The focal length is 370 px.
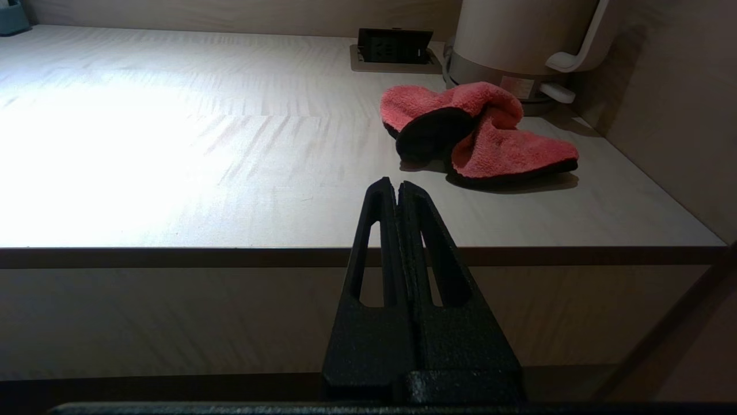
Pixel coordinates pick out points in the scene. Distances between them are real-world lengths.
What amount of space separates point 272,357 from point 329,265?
0.418 ft

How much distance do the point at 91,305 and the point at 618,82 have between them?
513 millimetres

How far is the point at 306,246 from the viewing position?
24.8 cm

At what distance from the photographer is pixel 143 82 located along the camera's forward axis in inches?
17.69

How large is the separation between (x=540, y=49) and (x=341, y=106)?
0.220 meters

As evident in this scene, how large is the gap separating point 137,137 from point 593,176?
42.6cm

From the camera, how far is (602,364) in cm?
36.8

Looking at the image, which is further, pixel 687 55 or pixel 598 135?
pixel 598 135

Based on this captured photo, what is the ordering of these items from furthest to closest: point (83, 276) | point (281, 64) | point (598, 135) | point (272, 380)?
point (281, 64) → point (598, 135) → point (272, 380) → point (83, 276)

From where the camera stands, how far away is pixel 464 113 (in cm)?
30.2

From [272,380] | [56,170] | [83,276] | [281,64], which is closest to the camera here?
[83,276]

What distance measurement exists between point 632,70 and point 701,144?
0.356 feet

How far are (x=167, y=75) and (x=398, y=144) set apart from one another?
0.343 m

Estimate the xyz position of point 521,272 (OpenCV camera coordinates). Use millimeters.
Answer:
(112, 47, 272)

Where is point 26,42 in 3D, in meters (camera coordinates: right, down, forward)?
(-0.507, -0.246, 0.543)

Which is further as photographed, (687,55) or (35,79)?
(35,79)

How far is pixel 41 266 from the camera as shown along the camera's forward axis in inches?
9.53

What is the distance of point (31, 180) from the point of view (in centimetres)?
28.8

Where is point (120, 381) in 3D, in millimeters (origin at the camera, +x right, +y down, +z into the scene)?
(-229, 158, 337)

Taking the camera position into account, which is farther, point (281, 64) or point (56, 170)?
point (281, 64)

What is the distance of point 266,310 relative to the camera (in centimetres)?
28.3

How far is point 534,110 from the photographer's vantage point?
423 millimetres

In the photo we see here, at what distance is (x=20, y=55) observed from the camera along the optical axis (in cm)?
49.9
